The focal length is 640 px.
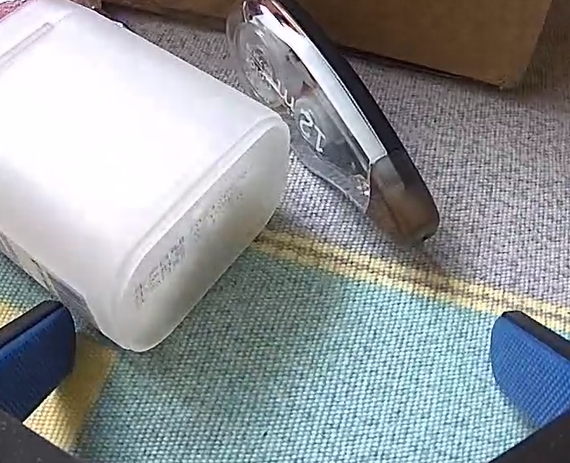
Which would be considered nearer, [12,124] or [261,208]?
[12,124]

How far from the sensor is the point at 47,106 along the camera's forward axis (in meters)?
0.139

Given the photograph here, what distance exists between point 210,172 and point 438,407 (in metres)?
0.077

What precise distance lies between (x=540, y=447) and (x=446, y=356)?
0.287 ft

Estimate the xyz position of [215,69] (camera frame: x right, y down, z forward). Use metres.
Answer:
(-0.023, -0.053, 0.209)

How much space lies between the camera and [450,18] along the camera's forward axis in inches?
7.19

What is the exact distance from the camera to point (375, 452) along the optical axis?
0.142m

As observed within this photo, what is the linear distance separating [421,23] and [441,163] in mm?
43

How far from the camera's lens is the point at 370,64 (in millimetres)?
210

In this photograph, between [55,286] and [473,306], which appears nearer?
[55,286]

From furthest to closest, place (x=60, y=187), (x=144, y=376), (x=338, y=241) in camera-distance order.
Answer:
(x=338, y=241) > (x=144, y=376) > (x=60, y=187)

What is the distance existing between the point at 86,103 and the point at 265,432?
85 millimetres

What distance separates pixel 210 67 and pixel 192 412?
0.116 metres

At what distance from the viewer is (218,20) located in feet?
0.718

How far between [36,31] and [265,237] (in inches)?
3.20

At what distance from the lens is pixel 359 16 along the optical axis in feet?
0.632

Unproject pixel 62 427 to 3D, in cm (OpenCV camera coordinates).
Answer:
(-5.2, 4.7, 14.2)

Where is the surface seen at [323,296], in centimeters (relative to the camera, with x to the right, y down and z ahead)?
(1.0, 1.6, 16.3)

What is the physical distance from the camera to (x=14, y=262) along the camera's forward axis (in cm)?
16.4

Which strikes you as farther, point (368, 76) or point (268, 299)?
point (368, 76)

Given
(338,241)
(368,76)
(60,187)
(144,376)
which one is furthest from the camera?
(368,76)

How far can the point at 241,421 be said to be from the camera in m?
0.145

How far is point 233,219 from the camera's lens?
14.7cm
